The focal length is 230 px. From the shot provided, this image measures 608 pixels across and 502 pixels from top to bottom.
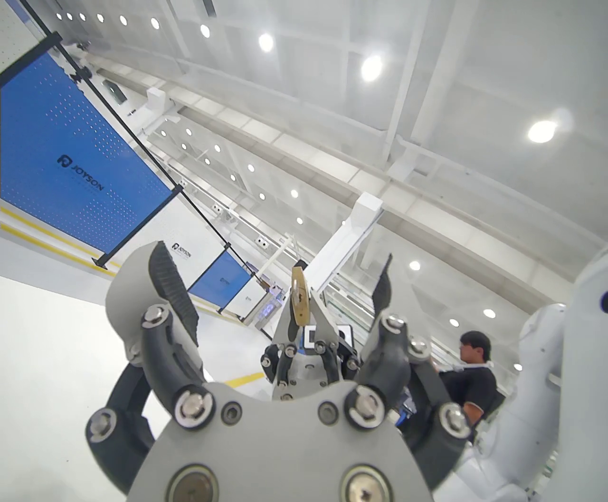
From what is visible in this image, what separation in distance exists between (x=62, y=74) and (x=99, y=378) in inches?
78.89

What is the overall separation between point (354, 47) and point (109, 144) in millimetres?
7028

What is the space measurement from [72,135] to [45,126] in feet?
0.55

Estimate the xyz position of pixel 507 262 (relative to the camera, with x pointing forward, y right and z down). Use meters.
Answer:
(5.531, 5.660, 0.218)

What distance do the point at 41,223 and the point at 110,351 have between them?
82.71 inches

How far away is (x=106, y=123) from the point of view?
5.369 feet

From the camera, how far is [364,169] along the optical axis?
7399 mm

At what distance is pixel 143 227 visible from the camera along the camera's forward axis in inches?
93.88

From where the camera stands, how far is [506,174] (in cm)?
565.3

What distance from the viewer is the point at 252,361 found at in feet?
11.50

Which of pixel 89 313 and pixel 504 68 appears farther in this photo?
pixel 504 68

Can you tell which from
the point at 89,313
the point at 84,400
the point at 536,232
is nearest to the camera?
the point at 84,400

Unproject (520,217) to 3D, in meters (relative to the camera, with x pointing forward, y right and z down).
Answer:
(5.792, 6.348, -0.999)

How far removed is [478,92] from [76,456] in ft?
25.45

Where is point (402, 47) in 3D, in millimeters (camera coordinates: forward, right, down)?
(5257, 2837, -5103)

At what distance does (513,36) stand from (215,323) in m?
7.88

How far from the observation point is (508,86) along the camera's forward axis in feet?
14.69

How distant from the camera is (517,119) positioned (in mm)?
4753

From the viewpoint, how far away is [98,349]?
1.273 feet

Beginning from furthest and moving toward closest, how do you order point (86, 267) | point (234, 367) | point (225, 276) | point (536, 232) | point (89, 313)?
point (536, 232) → point (225, 276) → point (234, 367) → point (86, 267) → point (89, 313)

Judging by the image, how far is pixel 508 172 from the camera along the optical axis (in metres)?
5.61

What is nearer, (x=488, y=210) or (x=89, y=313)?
(x=89, y=313)

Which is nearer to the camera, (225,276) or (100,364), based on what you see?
(100,364)
